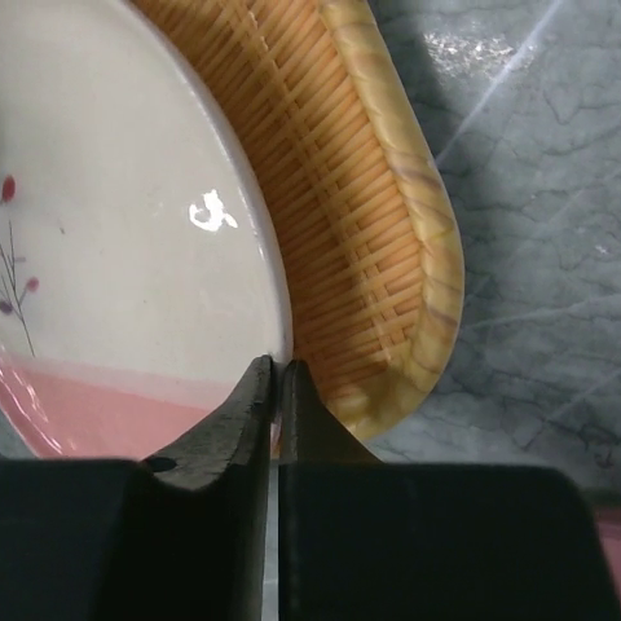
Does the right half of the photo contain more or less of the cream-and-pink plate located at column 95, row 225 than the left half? less
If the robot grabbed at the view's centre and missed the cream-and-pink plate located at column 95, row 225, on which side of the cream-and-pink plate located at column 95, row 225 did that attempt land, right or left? right
